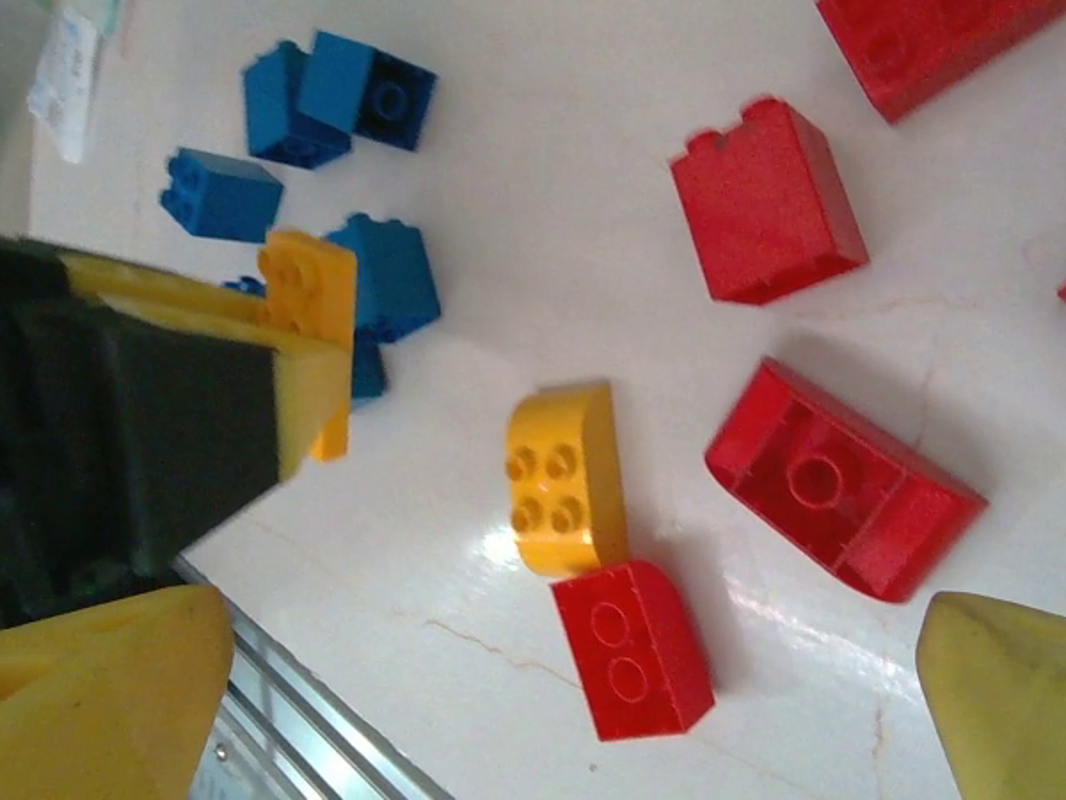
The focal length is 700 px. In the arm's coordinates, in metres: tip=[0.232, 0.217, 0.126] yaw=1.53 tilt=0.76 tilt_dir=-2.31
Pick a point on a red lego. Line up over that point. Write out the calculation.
Red lego: at (631, 649)
Going straight down, the gripper lands at: (800, 509)
Gap right in the picture ≈ -0.048 m
Gap up in the picture ≈ -0.046 m
Picture right, in the arm's axes = (cos(yaw), sin(yaw)) = (cos(1.53), sin(1.53)) = (0.041, 0.999)
Picture up, in the arm's axes = (-sin(yaw), cos(yaw)) = (-0.999, 0.041)
Move = gap right × picture right + gap up × picture up = -0.048 × (0.041, 0.999) + (-0.046) × (-0.999, 0.041) = (0.044, -0.050) m
Goal = tip + move = (0.232, 0.217) + (0.044, -0.050) = (0.276, 0.167) m
Length of the move = √(0.044² + (-0.050)²) = 0.067 m
Lined up already (within 0.02 m)? 0.067 ≥ 0.02, so no
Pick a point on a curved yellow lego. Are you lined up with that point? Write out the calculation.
Curved yellow lego: at (565, 477)
Going straight down, the gripper lands at: (800, 509)
Gap right in the picture ≈ -0.072 m
Gap up in the picture ≈ 0.002 m
Picture right, in the arm's axes = (cos(yaw), sin(yaw)) = (cos(1.53), sin(1.53)) = (0.041, 0.999)
Picture up, in the arm's axes = (-sin(yaw), cos(yaw)) = (-0.999, 0.041)
Move = gap right × picture right + gap up × picture up = -0.072 × (0.041, 0.999) + 0.002 × (-0.999, 0.041) = (-0.005, -0.072) m
Goal = tip + move = (0.232, 0.217) + (-0.005, -0.072) = (0.227, 0.145) m
Length of the move = √((-0.005)² + (-0.072)²) = 0.072 m
Lined up (within 0.02 m)? 0.072 ≥ 0.02, so no
